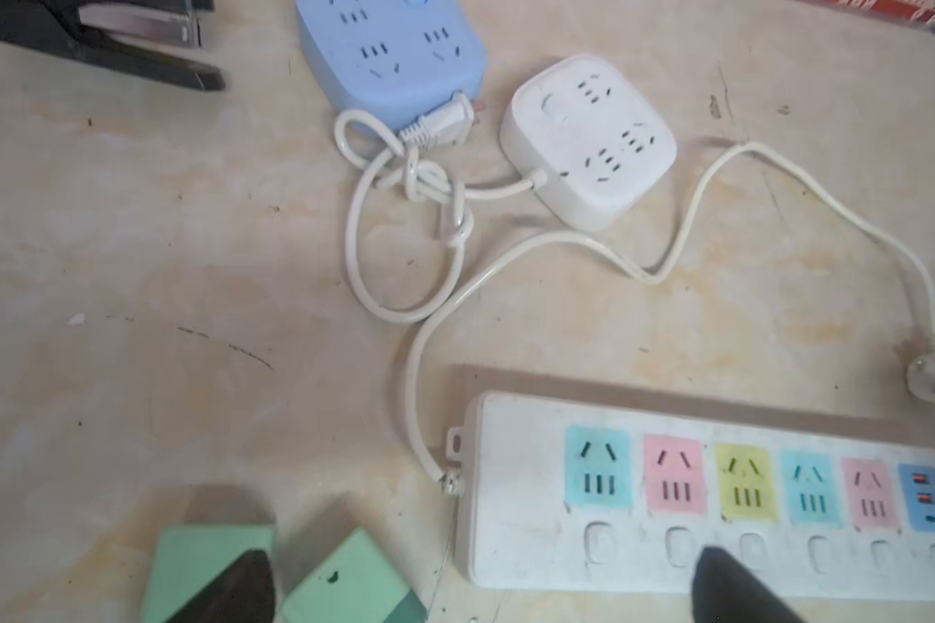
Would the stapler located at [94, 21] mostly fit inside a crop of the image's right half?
No.

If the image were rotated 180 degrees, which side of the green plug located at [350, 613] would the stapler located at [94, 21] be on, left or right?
Right.

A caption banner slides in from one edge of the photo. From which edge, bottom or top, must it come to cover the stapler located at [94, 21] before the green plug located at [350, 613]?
Top.

